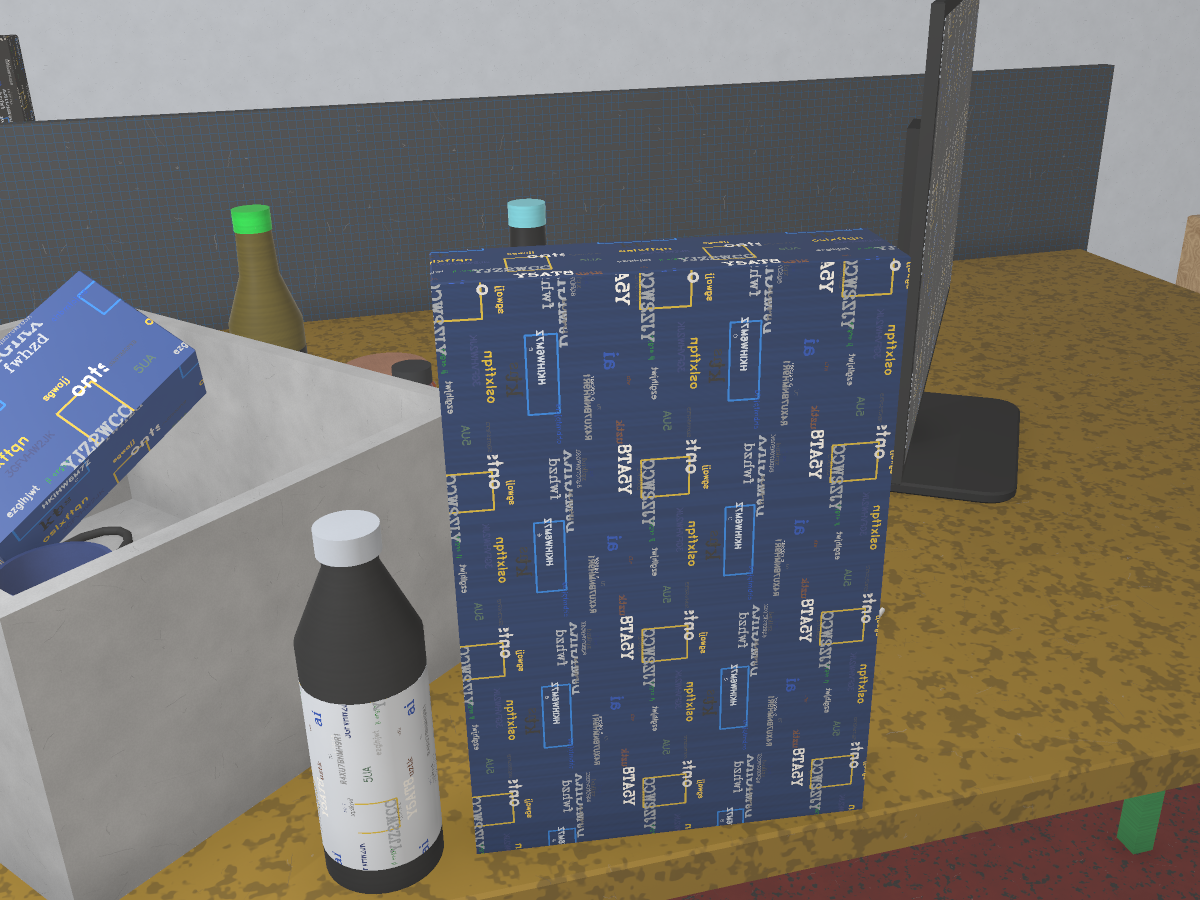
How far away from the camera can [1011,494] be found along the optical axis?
941 millimetres

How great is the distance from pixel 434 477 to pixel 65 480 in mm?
224

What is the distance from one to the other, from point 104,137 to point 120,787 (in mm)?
951

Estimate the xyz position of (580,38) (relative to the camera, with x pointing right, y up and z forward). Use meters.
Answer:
(-0.059, 1.246, 3.536)

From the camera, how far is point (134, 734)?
554mm

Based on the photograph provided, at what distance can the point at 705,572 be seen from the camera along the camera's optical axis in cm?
54.4

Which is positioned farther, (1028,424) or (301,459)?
(1028,424)

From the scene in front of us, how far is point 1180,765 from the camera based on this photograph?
0.66 metres

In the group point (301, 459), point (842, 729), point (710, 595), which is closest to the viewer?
point (710, 595)

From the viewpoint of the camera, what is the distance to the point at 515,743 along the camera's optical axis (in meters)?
0.57

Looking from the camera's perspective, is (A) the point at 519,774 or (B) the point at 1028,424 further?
(B) the point at 1028,424

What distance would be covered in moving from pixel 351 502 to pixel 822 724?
275 mm

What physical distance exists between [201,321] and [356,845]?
3.203 ft

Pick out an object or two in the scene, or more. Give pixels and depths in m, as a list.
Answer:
- box [667,524]: 0.531 m

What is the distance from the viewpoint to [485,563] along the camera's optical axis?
0.53 meters

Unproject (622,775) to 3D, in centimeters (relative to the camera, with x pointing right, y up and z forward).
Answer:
(1.1, -16.3, 58.4)

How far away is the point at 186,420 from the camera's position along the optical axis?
883 mm

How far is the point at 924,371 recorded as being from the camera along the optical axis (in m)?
0.92
